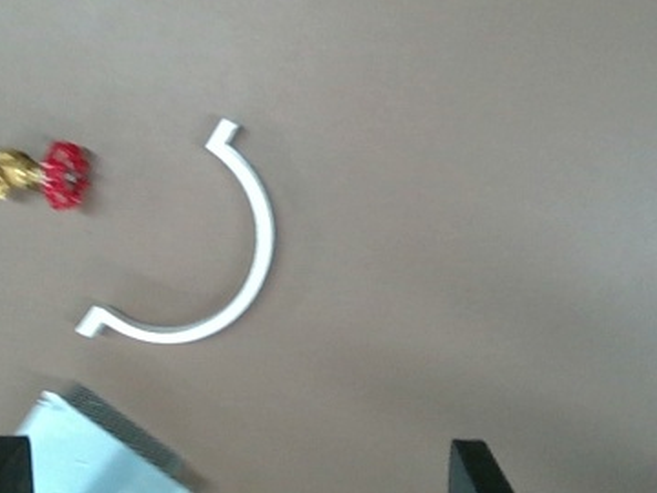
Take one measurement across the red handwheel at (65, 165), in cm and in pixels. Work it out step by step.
Real span ≈ 5.0 cm
Edge pixels: (65, 141), (65, 209)
Span in pixels = 209 − 141 = 68 px
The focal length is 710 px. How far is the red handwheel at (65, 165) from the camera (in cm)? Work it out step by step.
Distance = focal length × real span / span in pixels = 710 × 5.0 / 68 = 52.2 cm
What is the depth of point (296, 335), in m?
0.547
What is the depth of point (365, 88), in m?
0.527
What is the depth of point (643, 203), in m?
0.519
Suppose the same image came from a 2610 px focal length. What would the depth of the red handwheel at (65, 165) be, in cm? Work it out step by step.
Distance = focal length × real span / span in pixels = 2610 × 5.0 / 68 = 191.9 cm
